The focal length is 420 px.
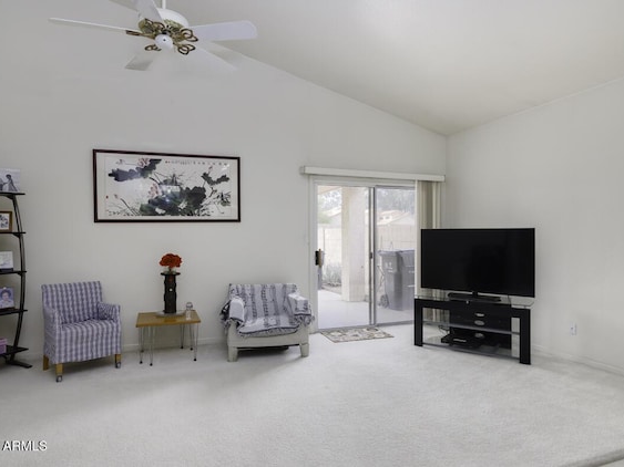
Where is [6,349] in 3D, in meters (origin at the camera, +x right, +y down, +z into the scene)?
(-2.86, 1.08, 3.98)

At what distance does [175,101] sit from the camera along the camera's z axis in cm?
476

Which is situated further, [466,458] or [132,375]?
[132,375]

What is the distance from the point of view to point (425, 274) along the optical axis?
4.97 meters

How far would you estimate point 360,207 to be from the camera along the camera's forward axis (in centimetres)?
567

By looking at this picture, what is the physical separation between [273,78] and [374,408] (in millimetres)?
3955

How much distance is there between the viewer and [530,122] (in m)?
4.58

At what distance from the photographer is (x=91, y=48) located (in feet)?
14.7

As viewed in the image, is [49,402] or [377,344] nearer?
[49,402]

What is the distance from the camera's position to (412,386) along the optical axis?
3.49 metres

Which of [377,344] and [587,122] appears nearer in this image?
[587,122]

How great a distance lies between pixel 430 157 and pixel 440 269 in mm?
1829

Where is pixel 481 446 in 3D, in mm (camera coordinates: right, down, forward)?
(1031, 1295, 2516)

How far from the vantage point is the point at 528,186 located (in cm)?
462

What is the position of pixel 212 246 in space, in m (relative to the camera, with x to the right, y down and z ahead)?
(-1.17, 0.15, 4.93)

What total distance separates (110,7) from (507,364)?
5.54 meters

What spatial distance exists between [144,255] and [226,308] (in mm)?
1137

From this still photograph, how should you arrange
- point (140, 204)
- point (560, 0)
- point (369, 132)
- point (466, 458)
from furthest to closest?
point (369, 132), point (140, 204), point (560, 0), point (466, 458)

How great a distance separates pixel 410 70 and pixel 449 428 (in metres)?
3.42

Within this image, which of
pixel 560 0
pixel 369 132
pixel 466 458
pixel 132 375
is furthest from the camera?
pixel 369 132

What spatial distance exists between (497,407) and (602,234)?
2020 millimetres

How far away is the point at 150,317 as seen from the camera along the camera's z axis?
436 cm

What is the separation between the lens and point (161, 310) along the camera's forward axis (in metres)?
4.70
